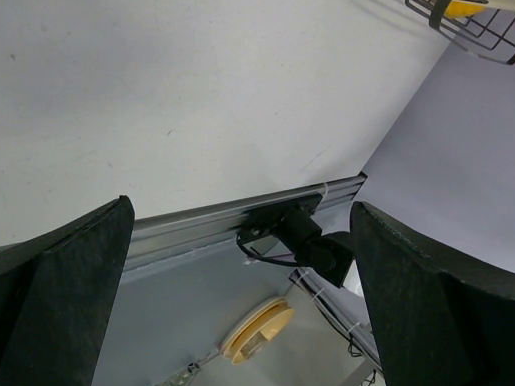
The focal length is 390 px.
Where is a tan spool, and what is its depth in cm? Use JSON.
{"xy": [267, 320], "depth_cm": 92.5}
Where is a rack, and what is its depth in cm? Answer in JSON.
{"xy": [491, 33], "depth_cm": 64.8}
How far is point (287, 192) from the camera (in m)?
0.63
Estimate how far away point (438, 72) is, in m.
0.75
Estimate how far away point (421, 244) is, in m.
0.10
